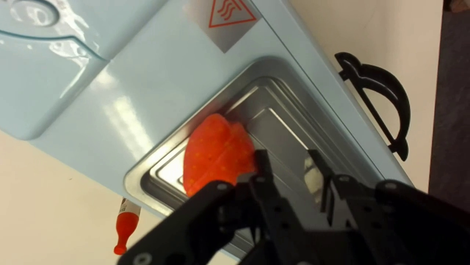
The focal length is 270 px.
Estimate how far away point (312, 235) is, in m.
0.09
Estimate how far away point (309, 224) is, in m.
0.26
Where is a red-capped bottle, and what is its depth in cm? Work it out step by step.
Pixel: (126, 225)
Edge pixels: (115, 224), (134, 230)
Size in pixels = √((134 - 115)² + (230 - 224)²) = 20 px
Actual size ≈ 3.0 cm
Distance from the camera = focal length · actual size / size in pixels = 270 · 3.0 / 20 = 40.5 cm
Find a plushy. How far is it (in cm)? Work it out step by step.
Pixel: (216, 151)
Edge pixels: (183, 160), (251, 141)
Size in pixels = √((251 - 183)² + (160 - 141)²) = 71 px
Actual size ≈ 4.5 cm
Distance from the camera = focal length · actual size / size in pixels = 270 · 4.5 / 71 = 17.1 cm
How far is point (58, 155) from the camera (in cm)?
18.3
